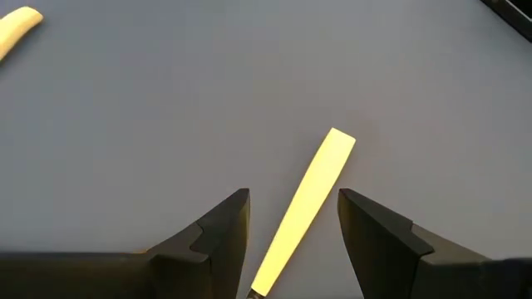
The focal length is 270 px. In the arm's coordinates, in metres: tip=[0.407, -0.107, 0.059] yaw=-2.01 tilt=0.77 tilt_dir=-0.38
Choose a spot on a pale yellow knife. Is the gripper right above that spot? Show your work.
Pale yellow knife: at (301, 210)
Where the gripper would land: (290, 224)
Gap right in the image ≈ 0.007 m
Gap up in the image ≈ 0.009 m
Image right, in the arm's axes = (cos(yaw), sin(yaw)) = (cos(-2.01), sin(-2.01)) = (-0.425, -0.905)
Image up, in the arm's axes = (-sin(yaw), cos(yaw)) = (0.905, -0.425)
Move = gap right × image right + gap up × image up = 0.007 × (-0.425, -0.905) + 0.009 × (0.905, -0.425) = (0.005, -0.010) m
New position = tip + move = (0.407, -0.107) + (0.005, -0.010) = (0.412, -0.117) m
Length of the move = √(0.005² + (-0.010)²) = 0.011 m
Lined up (within 0.02 m)? 0.011 < 0.02, so yes
